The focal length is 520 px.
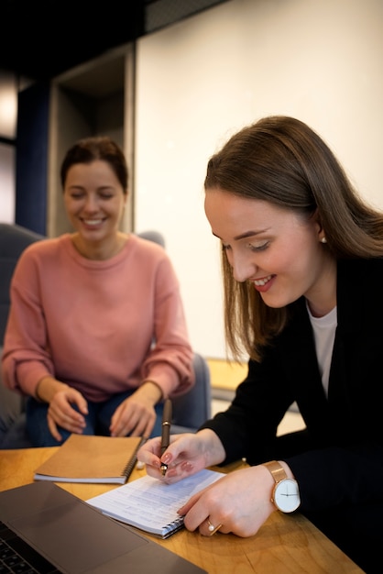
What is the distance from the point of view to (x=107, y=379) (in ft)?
5.19

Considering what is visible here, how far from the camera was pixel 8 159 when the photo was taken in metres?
3.62

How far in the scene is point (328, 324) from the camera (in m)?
1.04

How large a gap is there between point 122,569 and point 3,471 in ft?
1.51

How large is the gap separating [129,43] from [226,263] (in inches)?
95.2

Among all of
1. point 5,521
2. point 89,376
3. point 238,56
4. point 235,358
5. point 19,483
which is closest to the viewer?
point 5,521

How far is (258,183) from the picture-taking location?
2.85ft

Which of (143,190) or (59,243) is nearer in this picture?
(59,243)

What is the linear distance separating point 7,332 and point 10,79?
8.52 feet

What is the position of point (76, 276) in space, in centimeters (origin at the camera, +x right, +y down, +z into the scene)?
(-36, -3, 165)

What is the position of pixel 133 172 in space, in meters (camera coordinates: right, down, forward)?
(-0.34, -0.67, 3.07)

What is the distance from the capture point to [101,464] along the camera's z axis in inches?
37.5

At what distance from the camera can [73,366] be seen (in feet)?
5.23

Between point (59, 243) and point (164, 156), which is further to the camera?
point (164, 156)

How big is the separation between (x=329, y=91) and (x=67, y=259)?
1373 mm

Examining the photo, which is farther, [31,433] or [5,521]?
[31,433]

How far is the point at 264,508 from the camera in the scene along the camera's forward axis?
71 cm

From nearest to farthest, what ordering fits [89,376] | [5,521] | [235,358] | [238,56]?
[5,521]
[235,358]
[89,376]
[238,56]

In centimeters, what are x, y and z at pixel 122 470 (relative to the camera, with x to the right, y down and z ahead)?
(-12, 32, 92)

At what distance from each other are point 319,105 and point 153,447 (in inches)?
72.7

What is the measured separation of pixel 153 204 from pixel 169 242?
255 mm

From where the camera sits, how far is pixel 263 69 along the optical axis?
8.17 feet

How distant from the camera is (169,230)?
293cm
